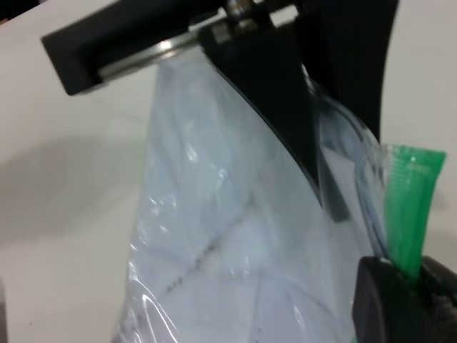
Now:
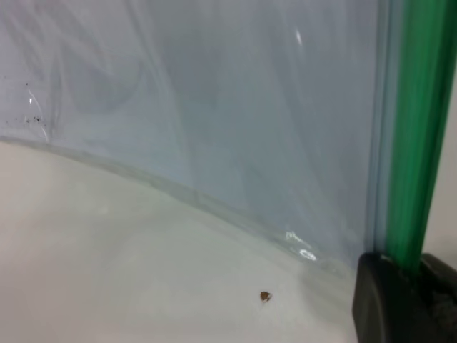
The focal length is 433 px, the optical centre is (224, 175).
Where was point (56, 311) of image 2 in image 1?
out of view
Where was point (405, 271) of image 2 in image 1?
on the gripper
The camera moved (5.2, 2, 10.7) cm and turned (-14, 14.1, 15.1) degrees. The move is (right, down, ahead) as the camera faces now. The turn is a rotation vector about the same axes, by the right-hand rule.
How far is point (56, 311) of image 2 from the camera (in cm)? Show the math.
Same point in image 1: out of view, so can't triangulate
Depth ≈ 18.5 cm
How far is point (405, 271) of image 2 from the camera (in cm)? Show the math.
Same point in image 1: it moves with the camera, so can't triangulate
Depth ≈ 11.4 cm
